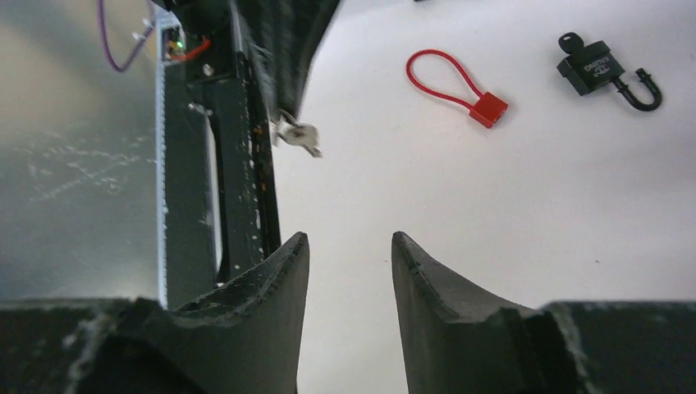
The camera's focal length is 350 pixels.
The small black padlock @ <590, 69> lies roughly 41.4 centimeters from the fingertips.
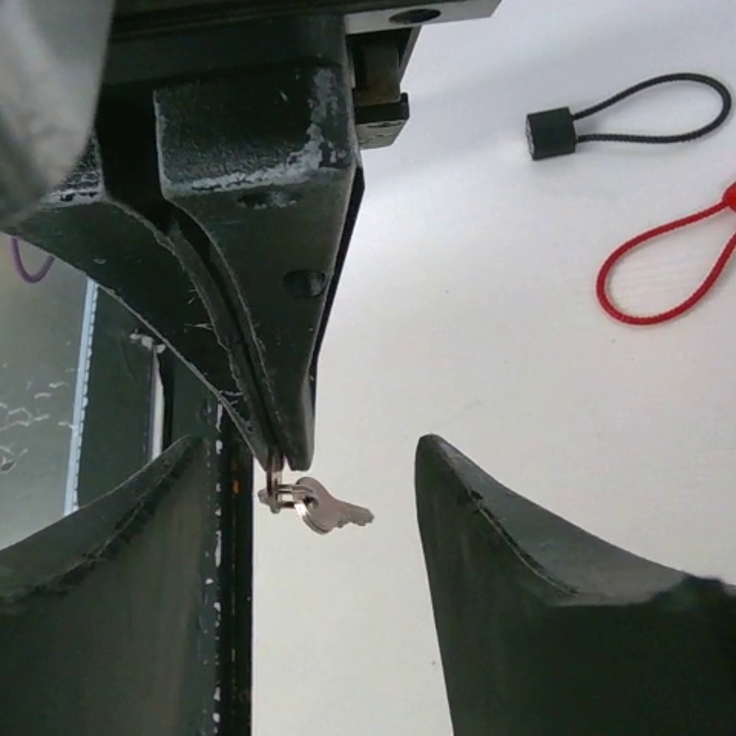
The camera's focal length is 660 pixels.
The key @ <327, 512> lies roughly 3.1 centimeters from the fingertips.
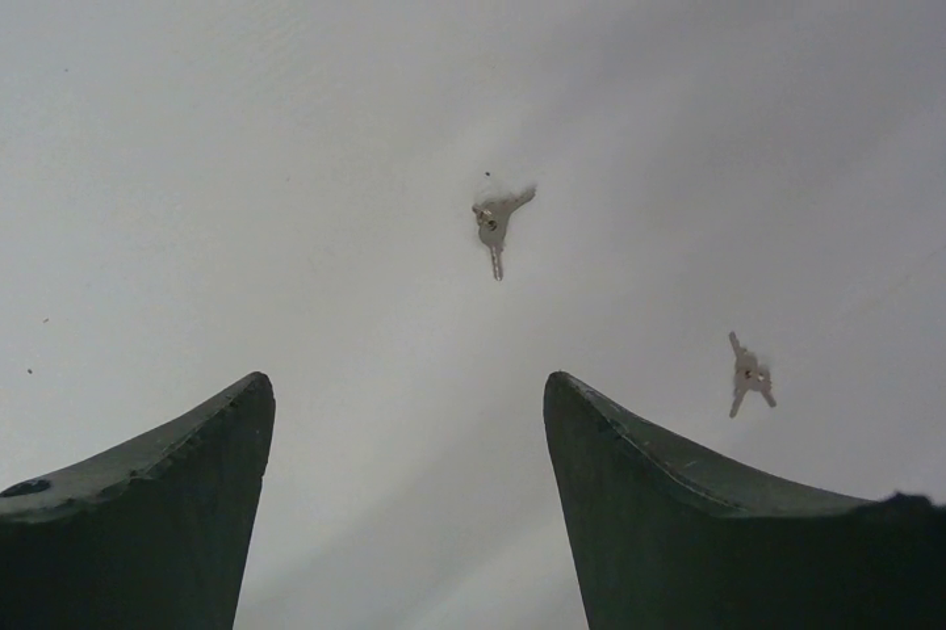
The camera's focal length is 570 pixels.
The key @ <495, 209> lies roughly 15.6 centimeters from the fingertips.
